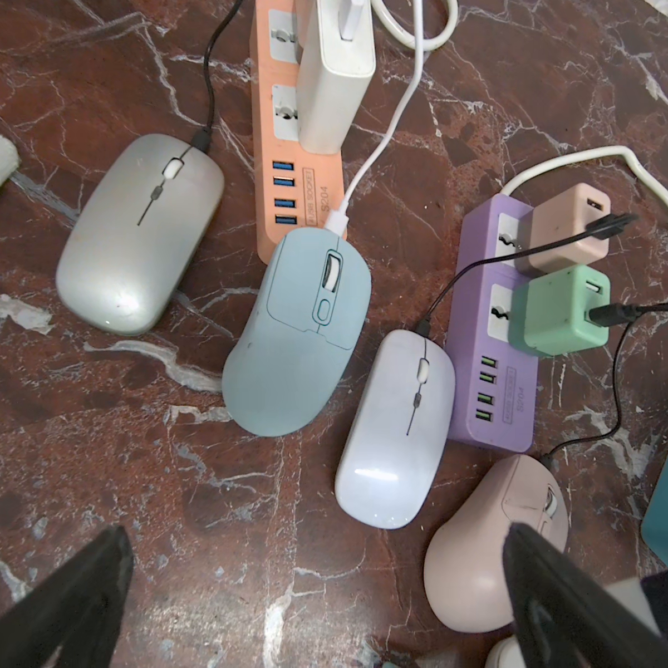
Query: Relative to my fingertips, how far to the side is the pink wireless mouse located at x=517, y=492?
Result: 121 mm to the right
Query: Distance, please: fingertips to the purple power strip located at x=495, y=369.
Result: 179 mm
Query: Could you estimate how far the white mouse located at x=398, y=432 is from the fingertips of the gripper?
Result: 127 mm
Query: How far forward is the pink wireless mouse located at x=517, y=492, measured from the fingertips along where the gripper points?
Result: 99 mm
